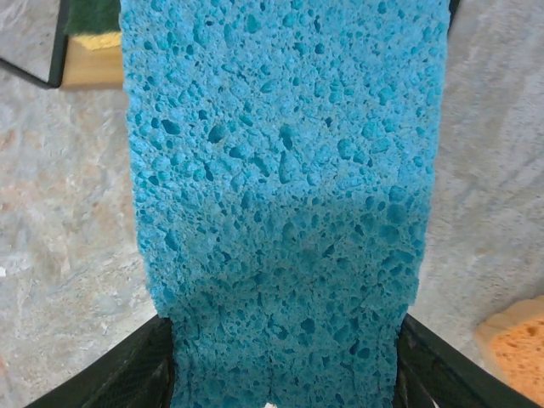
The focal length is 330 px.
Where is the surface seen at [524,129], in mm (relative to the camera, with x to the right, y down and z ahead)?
(147, -44, 194)

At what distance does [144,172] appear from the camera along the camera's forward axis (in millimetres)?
77

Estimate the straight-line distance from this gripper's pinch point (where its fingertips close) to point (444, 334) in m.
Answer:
0.141

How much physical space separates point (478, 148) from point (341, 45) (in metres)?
0.168

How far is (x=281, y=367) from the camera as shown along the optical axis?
8.5 cm

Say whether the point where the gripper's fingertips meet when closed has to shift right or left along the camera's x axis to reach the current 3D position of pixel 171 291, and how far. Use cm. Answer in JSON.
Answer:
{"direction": "left", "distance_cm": 2.8}

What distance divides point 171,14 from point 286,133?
0.118 ft

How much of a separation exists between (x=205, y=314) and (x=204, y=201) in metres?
0.028

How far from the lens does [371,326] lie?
8.1 centimetres

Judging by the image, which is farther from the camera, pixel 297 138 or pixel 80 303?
pixel 80 303

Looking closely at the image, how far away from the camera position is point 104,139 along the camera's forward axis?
267mm

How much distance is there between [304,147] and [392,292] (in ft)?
0.131

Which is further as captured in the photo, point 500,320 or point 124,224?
point 124,224

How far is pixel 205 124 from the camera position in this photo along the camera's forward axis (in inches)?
2.92

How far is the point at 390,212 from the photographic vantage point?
76mm

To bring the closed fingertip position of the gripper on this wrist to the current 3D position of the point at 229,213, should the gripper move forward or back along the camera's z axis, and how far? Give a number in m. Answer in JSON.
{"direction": "back", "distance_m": 0.017}

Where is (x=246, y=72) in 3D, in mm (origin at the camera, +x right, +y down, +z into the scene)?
(-6, -29, 72)

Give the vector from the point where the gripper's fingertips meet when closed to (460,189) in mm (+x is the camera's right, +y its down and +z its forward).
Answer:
(109, -43, 104)

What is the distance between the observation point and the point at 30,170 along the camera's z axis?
282mm

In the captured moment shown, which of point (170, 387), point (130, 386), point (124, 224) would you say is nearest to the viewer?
point (130, 386)

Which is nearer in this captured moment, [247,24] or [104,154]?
[247,24]

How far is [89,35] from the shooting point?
246 mm

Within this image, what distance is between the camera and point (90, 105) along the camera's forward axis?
0.902ft

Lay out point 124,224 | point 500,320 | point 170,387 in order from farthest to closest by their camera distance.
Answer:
point 124,224 → point 500,320 → point 170,387

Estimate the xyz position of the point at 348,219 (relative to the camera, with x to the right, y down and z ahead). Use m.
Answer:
(0.017, 0.003, 0.076)

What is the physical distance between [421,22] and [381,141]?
0.026 metres

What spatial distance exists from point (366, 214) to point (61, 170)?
0.282 m
